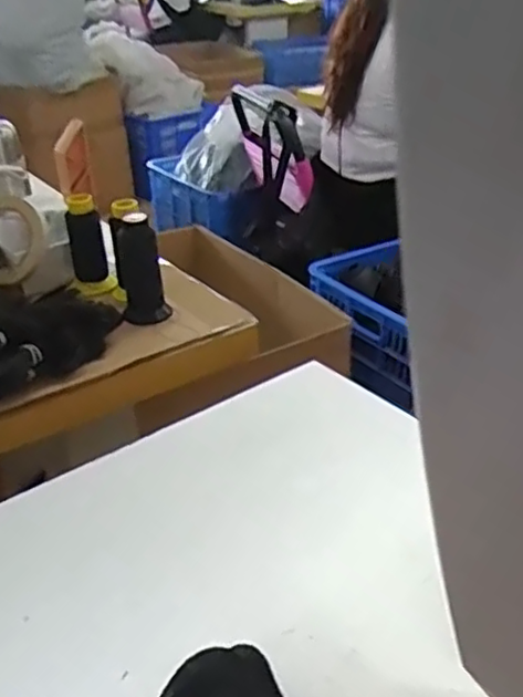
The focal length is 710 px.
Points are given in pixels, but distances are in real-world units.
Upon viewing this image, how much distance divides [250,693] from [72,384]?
427 mm

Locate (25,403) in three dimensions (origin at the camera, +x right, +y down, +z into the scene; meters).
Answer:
(-0.243, 0.057, 0.735)

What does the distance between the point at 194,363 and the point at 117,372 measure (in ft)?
0.36

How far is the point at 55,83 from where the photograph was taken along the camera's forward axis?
2.49 metres

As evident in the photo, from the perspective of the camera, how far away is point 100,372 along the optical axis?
77.7cm

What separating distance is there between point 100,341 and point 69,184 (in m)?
0.26

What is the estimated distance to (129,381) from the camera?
0.80 metres

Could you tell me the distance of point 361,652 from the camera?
0.48 m

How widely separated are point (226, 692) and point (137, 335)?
495mm

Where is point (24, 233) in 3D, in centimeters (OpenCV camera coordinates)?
(-28.8, -13.8, 88.6)

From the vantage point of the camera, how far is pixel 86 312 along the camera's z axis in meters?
0.78

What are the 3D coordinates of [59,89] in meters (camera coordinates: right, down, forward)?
(-0.693, -0.882, 2.541)

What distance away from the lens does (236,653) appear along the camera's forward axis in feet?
1.52

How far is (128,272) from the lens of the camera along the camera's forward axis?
2.765 feet

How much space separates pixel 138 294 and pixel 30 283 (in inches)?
6.23

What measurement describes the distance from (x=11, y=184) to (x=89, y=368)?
32.6 centimetres

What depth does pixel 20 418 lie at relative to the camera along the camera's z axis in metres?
0.73

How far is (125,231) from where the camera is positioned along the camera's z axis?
824 millimetres
